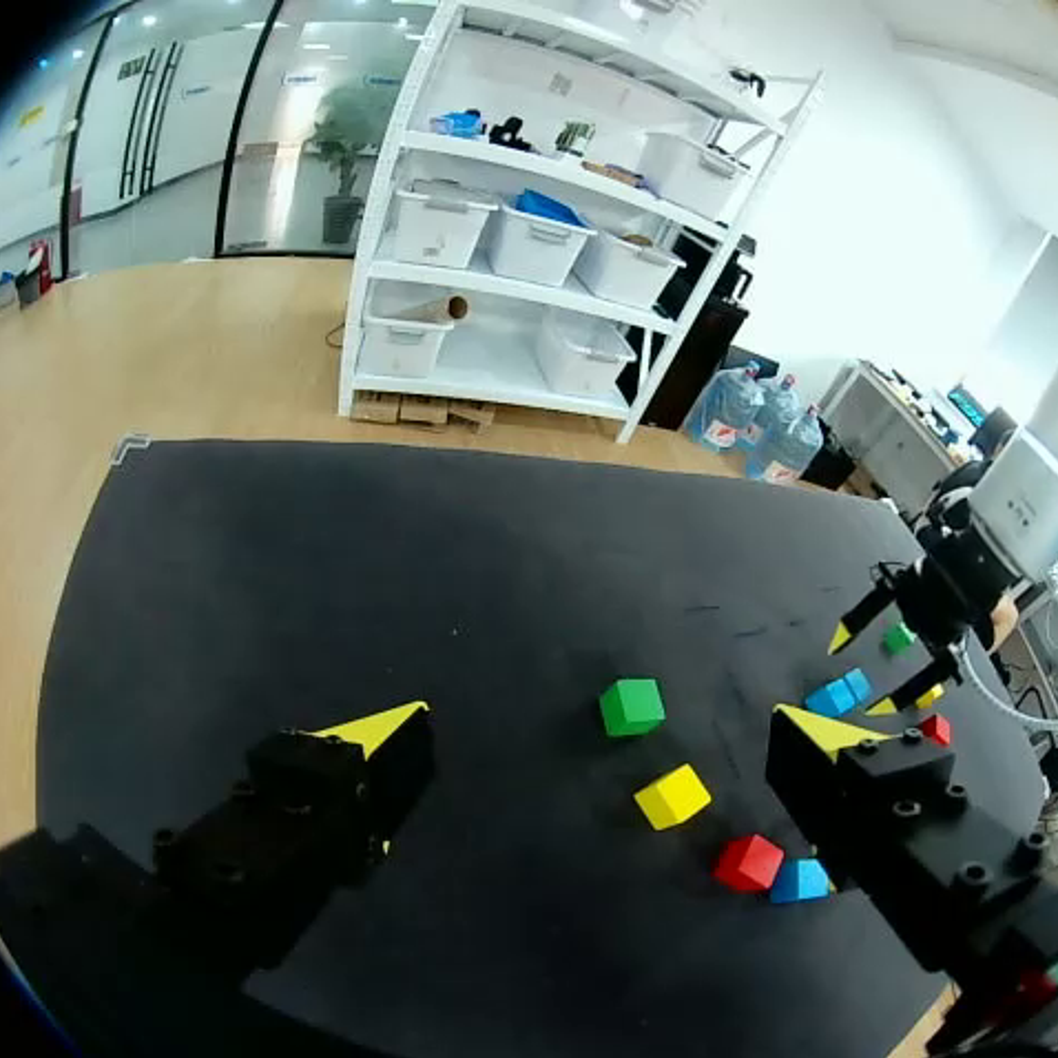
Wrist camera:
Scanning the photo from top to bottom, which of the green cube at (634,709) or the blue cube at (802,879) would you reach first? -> The green cube.
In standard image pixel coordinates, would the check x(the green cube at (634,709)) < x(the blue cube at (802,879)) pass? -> Yes.
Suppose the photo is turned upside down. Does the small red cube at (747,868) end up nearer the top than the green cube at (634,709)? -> Yes.
